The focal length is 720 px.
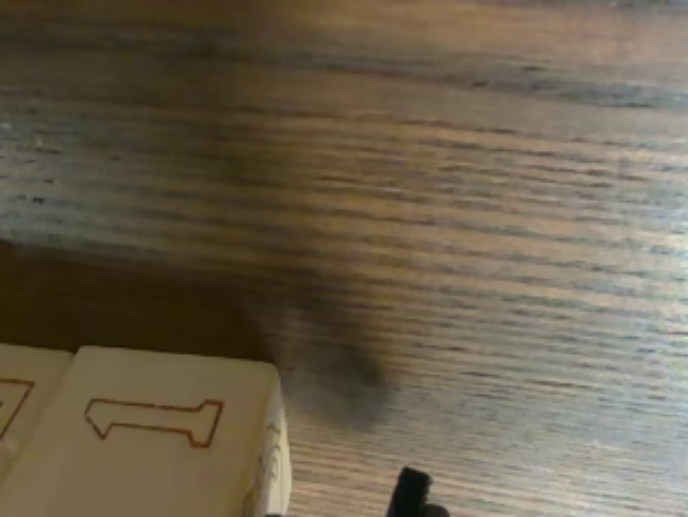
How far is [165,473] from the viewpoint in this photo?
0.08 m

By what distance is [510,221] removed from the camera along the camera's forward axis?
0.08m

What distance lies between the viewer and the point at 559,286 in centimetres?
8.3

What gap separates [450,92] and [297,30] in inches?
0.62

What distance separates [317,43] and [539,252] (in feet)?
0.11

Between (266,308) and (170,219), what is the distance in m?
0.02

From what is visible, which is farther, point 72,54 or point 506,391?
point 506,391

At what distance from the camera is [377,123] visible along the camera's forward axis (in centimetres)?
7.3

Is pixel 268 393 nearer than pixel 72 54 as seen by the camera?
No

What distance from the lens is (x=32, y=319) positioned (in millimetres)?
100

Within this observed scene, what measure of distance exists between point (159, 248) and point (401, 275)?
1.17 inches

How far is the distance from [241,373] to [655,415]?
5.4cm

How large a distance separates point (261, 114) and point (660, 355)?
0.05 metres

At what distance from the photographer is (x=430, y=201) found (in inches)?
3.08

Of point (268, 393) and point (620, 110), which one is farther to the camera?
point (268, 393)

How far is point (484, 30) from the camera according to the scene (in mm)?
66

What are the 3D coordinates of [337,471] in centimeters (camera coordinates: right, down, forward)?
(-0.1, 3.3, 11.2)

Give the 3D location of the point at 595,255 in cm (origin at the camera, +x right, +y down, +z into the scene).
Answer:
(2.7, 0.0, 7.9)

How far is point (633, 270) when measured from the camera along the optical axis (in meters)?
0.08

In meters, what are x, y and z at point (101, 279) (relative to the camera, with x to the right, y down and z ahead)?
(-0.032, 0.003, 0.093)

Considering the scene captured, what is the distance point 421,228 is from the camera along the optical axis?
81 millimetres
